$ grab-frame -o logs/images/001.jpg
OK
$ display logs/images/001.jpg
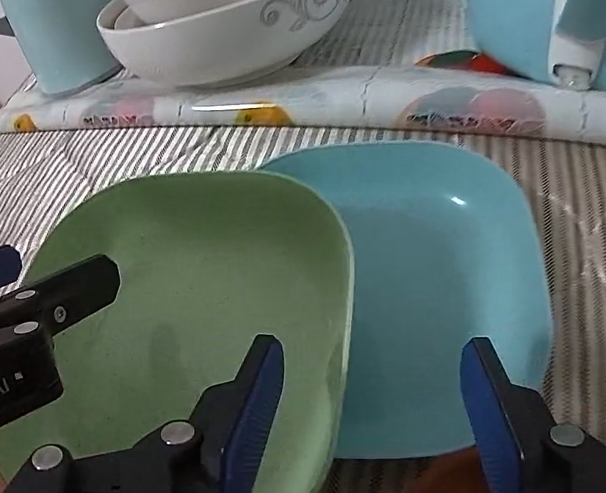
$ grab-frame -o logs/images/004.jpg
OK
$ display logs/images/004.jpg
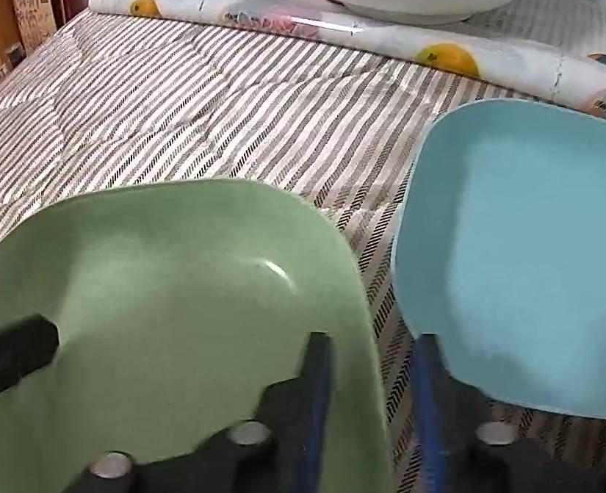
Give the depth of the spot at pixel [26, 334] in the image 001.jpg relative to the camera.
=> 0.098 m from the camera.
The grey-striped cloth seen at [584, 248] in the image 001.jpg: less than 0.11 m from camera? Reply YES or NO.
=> NO
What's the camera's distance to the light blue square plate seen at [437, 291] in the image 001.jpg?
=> Roughly 0.191 m.
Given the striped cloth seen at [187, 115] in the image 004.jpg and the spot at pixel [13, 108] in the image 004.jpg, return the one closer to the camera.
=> The striped cloth seen at [187, 115] in the image 004.jpg, by the look of it.
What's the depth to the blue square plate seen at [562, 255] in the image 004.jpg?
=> Close to 0.169 m.
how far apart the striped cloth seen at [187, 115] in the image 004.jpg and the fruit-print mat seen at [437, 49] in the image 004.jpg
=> About 0.149 m.
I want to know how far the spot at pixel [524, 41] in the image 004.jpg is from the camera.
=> 0.241 m or so.
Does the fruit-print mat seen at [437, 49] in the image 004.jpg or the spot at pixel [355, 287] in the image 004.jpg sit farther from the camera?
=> It's the fruit-print mat seen at [437, 49] in the image 004.jpg.
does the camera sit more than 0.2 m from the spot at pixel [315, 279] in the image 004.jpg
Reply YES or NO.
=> NO
